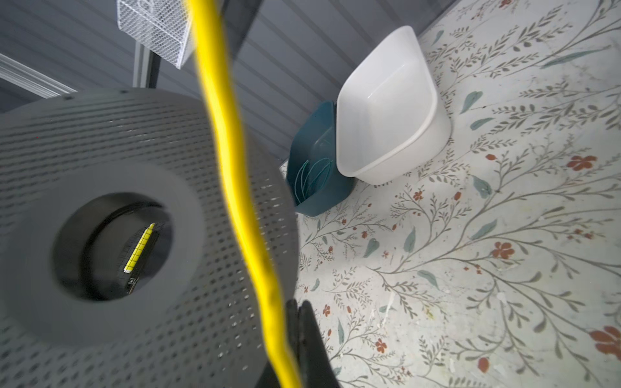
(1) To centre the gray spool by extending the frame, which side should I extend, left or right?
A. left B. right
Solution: A. left
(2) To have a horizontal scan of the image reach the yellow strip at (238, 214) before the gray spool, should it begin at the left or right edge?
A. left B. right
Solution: B. right
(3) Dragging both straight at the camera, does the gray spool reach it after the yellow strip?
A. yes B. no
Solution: A. yes
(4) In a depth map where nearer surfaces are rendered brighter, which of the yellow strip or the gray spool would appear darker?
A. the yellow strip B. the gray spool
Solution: B. the gray spool
